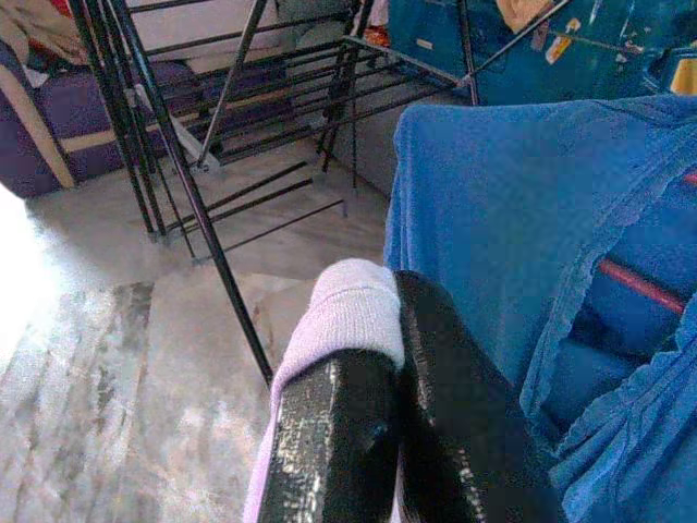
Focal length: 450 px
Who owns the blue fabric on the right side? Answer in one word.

Unknown

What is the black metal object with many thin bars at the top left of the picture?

It is a folding rack that looks like a clothes drying rack.

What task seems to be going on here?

Handling laundry with a gripper

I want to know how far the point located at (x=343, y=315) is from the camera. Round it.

Approx. 3in

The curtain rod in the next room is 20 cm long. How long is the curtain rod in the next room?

The curtain rod in the next room is 20 cm long.

